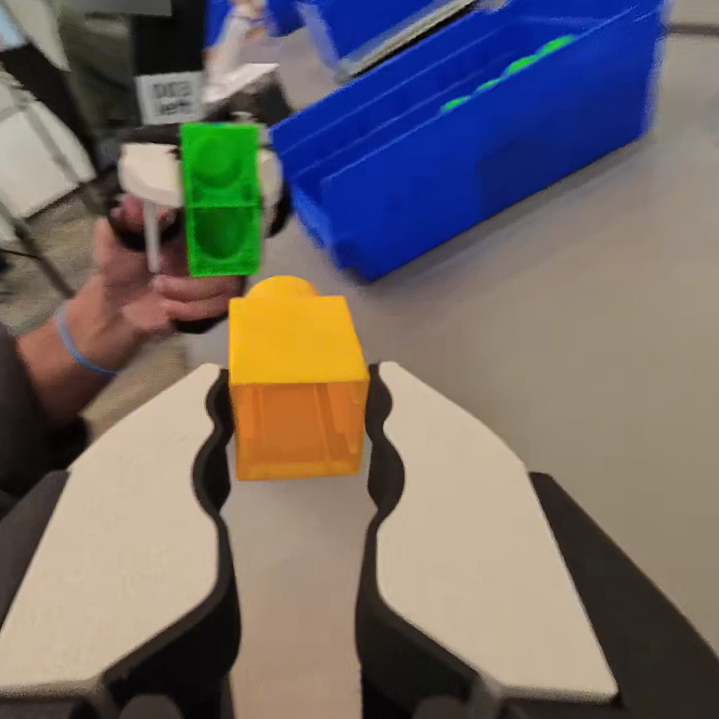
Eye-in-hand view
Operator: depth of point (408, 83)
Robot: Around 613 millimeters
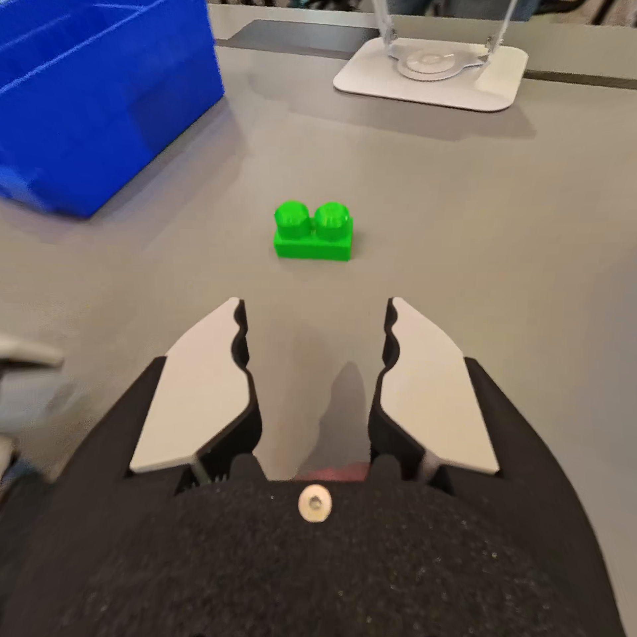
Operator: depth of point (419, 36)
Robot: Around 417 millimeters
